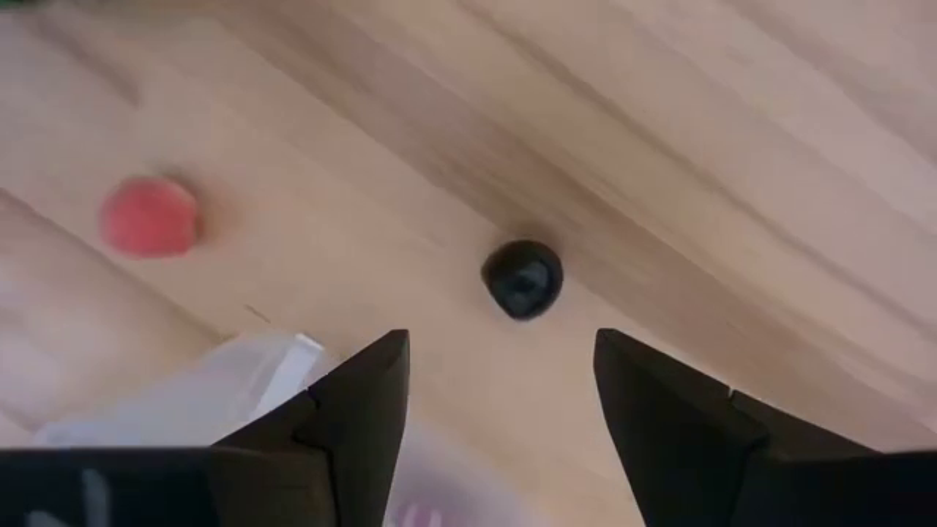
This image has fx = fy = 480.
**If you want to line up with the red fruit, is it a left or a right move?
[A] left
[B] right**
A

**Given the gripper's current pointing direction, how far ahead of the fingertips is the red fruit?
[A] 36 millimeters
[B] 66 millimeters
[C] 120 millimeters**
B

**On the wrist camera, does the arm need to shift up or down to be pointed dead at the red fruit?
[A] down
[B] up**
B

